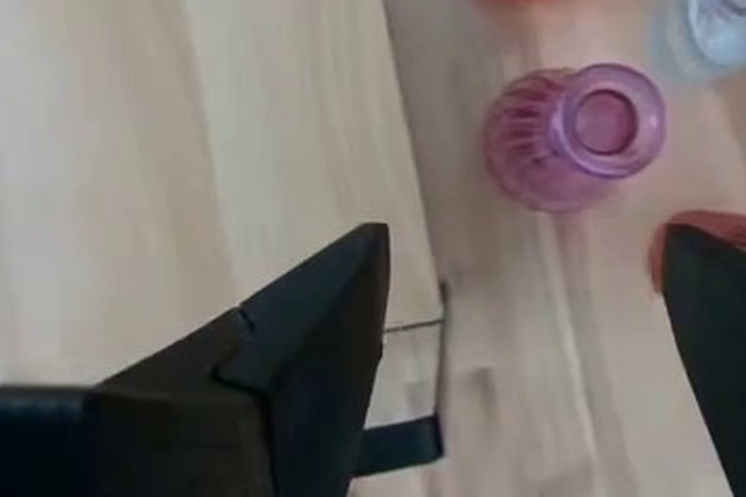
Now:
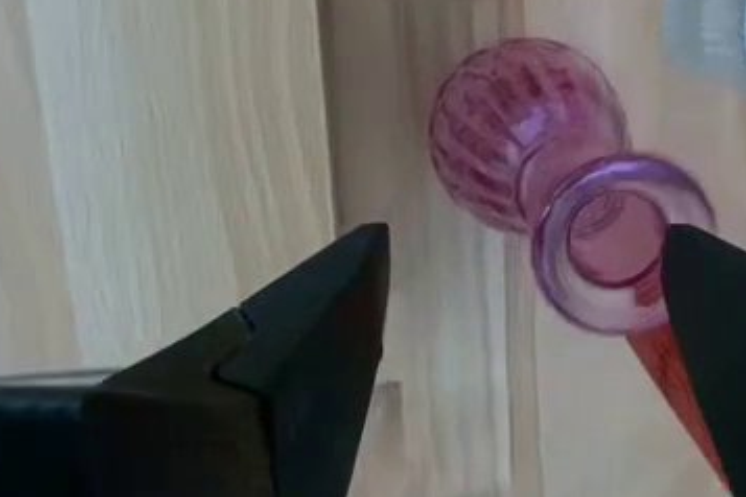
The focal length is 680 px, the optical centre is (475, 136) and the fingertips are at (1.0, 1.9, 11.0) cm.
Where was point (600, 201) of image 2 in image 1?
[589, 103]
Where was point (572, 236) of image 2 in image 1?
[572, 126]
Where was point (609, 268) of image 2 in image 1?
[597, 138]
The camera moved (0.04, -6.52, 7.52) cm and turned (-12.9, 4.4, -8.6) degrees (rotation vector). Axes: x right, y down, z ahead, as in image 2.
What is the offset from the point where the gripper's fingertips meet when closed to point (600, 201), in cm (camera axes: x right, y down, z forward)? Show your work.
Match in image 1: (589, 103)
Lens distortion: small
With the camera's turn undone = (589, 103) rotated by (12.9, -4.4, 8.6) degrees = (554, -39)
Disparity in y = -39 − 201 = -240 px
Pixels from centre = -39 − 136 = -175 px
Depth = (focal length × move down − pixels from centre × move ahead) / disparity = (680 × (-6.52) − (-175) × 7.52) / (-240) = (-4433.6 − (-1316)) / (-240) = -3117.6 / (-240) = 13.0 cm
Right of the camera = (x − centre x) × depth / focal length = (600 − 475) × 13.0 / 680 = 2.4 cm
Down from the camera = (y − centre y) × depth / focal length = (201 − 136) × 13.0 / 680 = 1.2 cm
Offset = (right, down, depth) − fingertips = (2.4, 1.2, 13.0) − (1.0, 1.9, 11.0) = (1.4, -0.7, 2.0) cm
Is that point where the fingertips would close? no
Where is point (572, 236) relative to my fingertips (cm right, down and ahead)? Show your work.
Match in image 1: (572, 126)
Lens distortion: small
With the camera's turn undone = (572, 126) rotated by (12.9, -4.4, 8.6) degrees = (533, -18)
Disparity in y = -18 − 236 = -254 px
Pixels from centre = -18 − 136 = -154 px
Depth = (focal length × move down − pixels from centre × move ahead) / disparity = (680 × (-6.52) − (-154) × 7.52) / (-254) = (-4433.6 − (-1158.08)) / (-254) = -3275.52 / (-254) = 12.9 cm
Right of the camera = (x − centre x) × depth / focal length = (572 − 475) × 12.9 / 680 = 1.8 cm
Down from the camera = (y − centre y) × depth / focal length = (236 − 136) × 12.9 / 680 = 1.9 cm
Offset = (right, down, depth) − fingertips = (1.8, 1.9, 12.9) − (1.0, 1.9, 11.0) = (0.8, 0.0, 1.9) cm
Is that point where the fingertips would close? no
